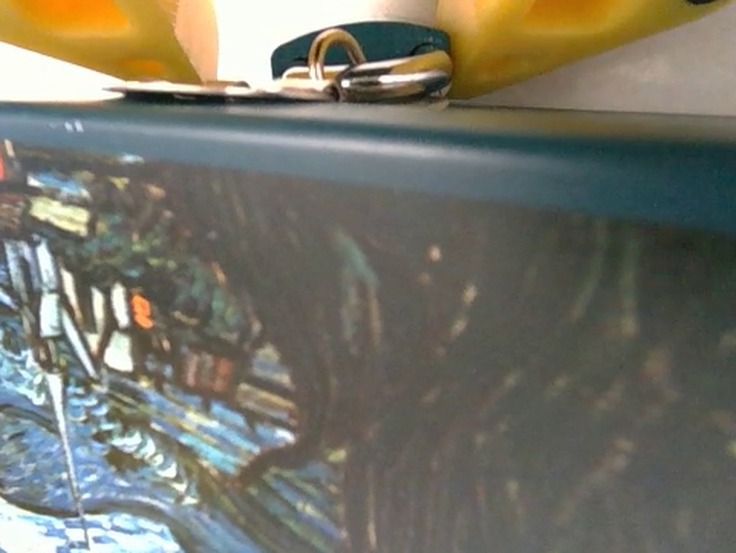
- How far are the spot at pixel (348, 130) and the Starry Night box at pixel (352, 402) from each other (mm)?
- The spot at pixel (348, 130) and the Starry Night box at pixel (352, 402) sit about 22 mm from each other.
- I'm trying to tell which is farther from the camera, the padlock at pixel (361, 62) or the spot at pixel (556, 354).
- Checking the padlock at pixel (361, 62) against the spot at pixel (556, 354), the farther from the camera turns out to be the padlock at pixel (361, 62).
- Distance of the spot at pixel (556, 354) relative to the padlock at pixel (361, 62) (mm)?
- From the padlock at pixel (361, 62) to the spot at pixel (556, 354) it is 53 mm.
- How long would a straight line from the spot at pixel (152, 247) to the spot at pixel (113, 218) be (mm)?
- The actual distance between the spot at pixel (152, 247) and the spot at pixel (113, 218) is close to 6 mm.
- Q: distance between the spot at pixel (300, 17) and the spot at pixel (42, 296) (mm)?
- The straight-line distance between the spot at pixel (300, 17) and the spot at pixel (42, 296) is 76 mm.
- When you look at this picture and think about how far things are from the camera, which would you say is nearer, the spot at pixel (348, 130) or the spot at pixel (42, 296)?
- Looking at the spot at pixel (348, 130) and the spot at pixel (42, 296), the camera sits closer to the spot at pixel (348, 130).
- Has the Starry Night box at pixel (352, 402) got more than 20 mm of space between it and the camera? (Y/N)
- Y.
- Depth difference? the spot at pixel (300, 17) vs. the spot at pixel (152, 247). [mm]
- Along the optical axis, the spot at pixel (300, 17) is offset behind the spot at pixel (152, 247) by 58 mm.
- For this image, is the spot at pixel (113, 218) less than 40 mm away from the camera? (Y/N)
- N.
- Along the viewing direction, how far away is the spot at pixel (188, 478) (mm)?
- The camera sees the spot at pixel (188, 478) at a depth of 62 mm.
